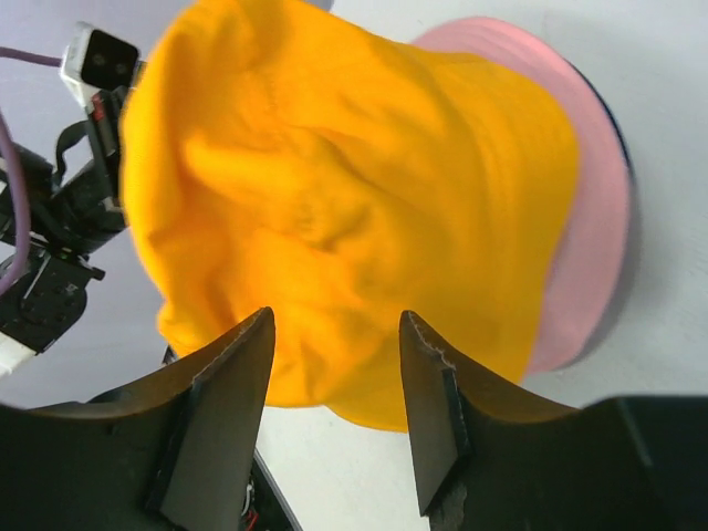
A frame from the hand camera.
<question>In the direction the gripper is pointing, how far off is the yellow-orange hat seen at x=330, y=174? Answer in a sentence.</question>
<answer>Depth-wise, along the approach, the yellow-orange hat seen at x=330, y=174 lies in front of the fingers by 4.3 cm.</answer>
<question>How far forward, along the gripper's axis, is the pink hat seen at x=583, y=273 from the tips of the jaws? Answer in a sentence.</question>
<answer>Measured along the approach axis, the fingertips are short of the pink hat seen at x=583, y=273 by 5.7 cm.</answer>
<question>Is the closest approach of the TCP's axis to the yellow-orange hat seen at x=330, y=174 within 1.8 cm? Yes or no?</question>
<answer>No.</answer>
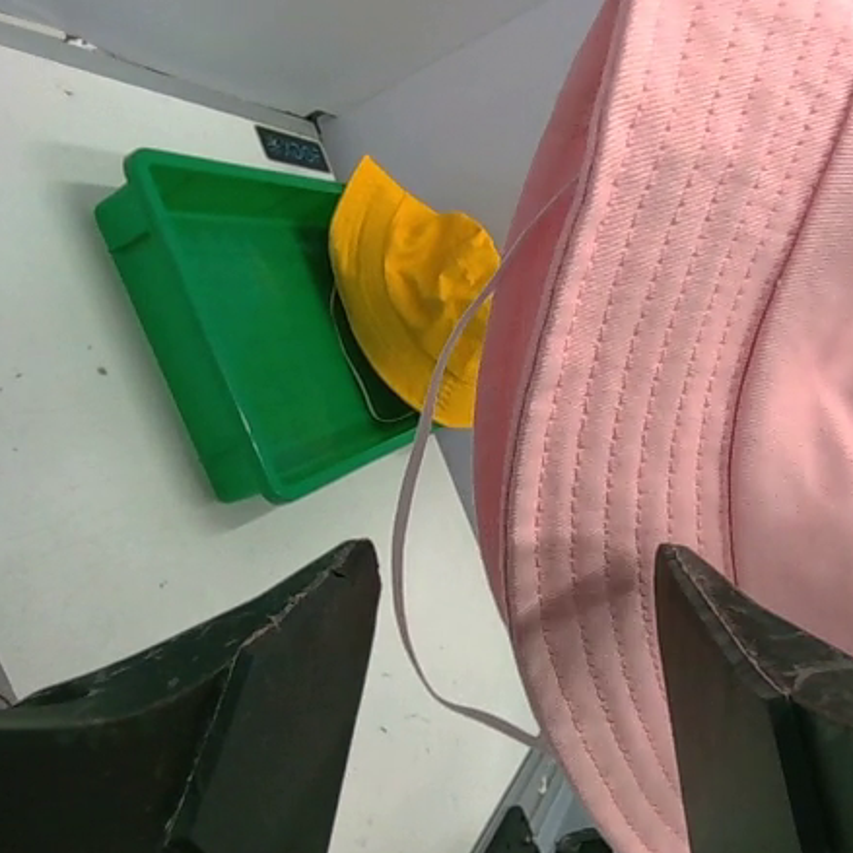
<question>In the direction the gripper is pointing, how far off is the pink hat seen at x=834, y=331? Answer in a sentence.</question>
<answer>Depth-wise, along the approach, the pink hat seen at x=834, y=331 lies in front of the fingers by 4.9 cm.</answer>
<question>Is the closest approach of the TCP's axis to the pink hat seen at x=834, y=331 within 3 cm? Yes or no?</question>
<answer>No.</answer>
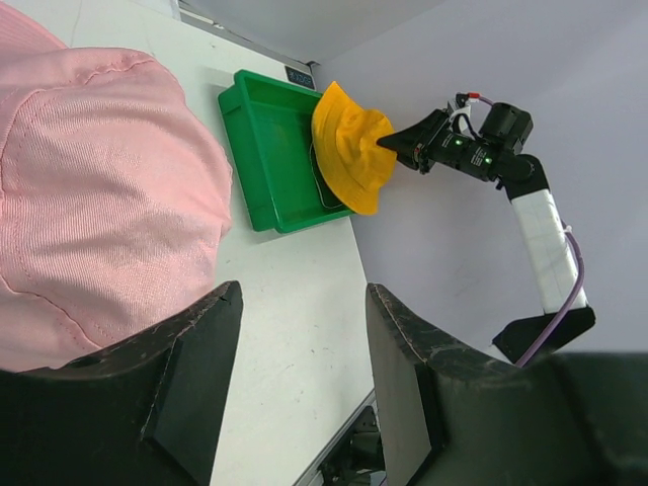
<question>In the direction the gripper is pointing, how far off is the pink hat seen at x=115, y=181? Answer in a sentence.</question>
<answer>Depth-wise, along the approach, the pink hat seen at x=115, y=181 lies in front of the fingers by 4.7 cm.</answer>
<question>Is the closest approach of the TCP's axis to the pink hat seen at x=115, y=181 within 5 cm? Yes or no?</question>
<answer>No.</answer>
